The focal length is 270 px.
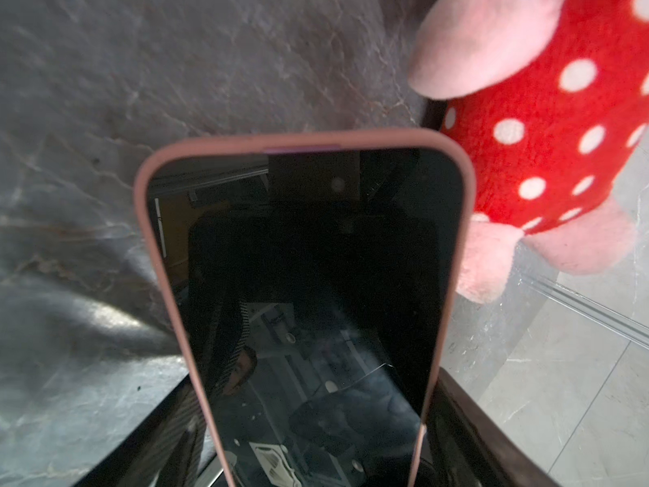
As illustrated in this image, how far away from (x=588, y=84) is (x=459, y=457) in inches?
4.07

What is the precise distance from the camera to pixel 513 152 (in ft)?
0.301

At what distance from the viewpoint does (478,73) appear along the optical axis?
0.231ft

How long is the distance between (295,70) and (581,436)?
1.002 meters

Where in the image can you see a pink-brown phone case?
[304,139]

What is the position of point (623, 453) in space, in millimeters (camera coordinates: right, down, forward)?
(674, 444, 652)

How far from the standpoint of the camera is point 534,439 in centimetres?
72.7

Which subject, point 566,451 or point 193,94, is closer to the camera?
point 193,94

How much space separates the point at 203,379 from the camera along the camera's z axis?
0.090 meters

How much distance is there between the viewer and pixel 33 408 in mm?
76

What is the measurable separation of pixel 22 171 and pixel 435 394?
11.9 centimetres

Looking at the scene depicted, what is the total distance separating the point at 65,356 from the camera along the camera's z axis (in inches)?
2.96

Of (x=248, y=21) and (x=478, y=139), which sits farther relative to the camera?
(x=478, y=139)

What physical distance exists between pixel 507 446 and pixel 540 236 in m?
0.092

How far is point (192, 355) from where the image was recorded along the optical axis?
86mm

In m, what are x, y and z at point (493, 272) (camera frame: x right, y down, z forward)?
(0.068, 0.011, 0.112)

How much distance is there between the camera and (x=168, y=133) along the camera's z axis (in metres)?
0.067

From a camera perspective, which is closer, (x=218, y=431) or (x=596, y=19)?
(x=596, y=19)
